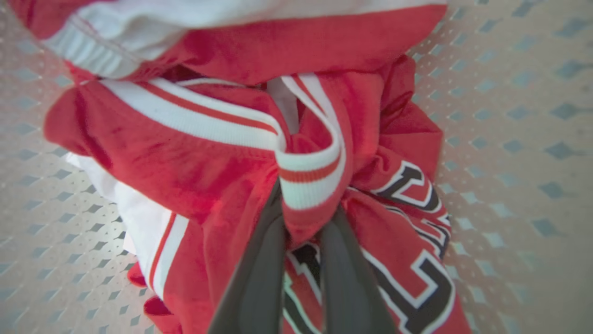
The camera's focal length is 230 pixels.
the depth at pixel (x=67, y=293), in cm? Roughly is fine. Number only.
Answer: 12
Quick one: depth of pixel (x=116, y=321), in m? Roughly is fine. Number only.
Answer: 0.14
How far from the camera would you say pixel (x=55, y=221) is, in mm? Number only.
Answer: 117
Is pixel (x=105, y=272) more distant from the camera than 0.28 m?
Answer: No.
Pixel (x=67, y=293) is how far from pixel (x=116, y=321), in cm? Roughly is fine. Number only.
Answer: 4
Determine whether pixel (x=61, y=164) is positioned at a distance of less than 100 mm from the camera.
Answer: No.
